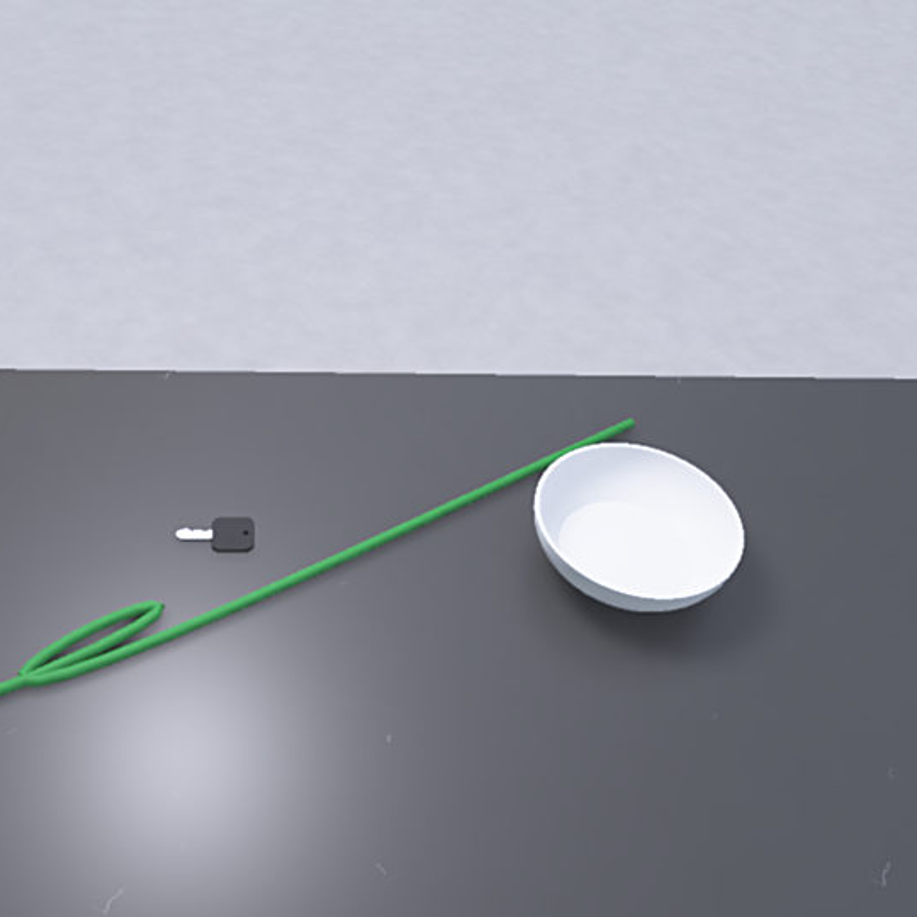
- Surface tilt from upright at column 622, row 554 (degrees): 90
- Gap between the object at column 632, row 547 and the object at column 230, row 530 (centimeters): 18
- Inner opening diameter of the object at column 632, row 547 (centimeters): 12
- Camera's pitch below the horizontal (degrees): 44
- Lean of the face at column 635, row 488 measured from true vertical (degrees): 43
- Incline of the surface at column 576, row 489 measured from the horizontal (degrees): 48
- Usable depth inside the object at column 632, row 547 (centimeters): 3
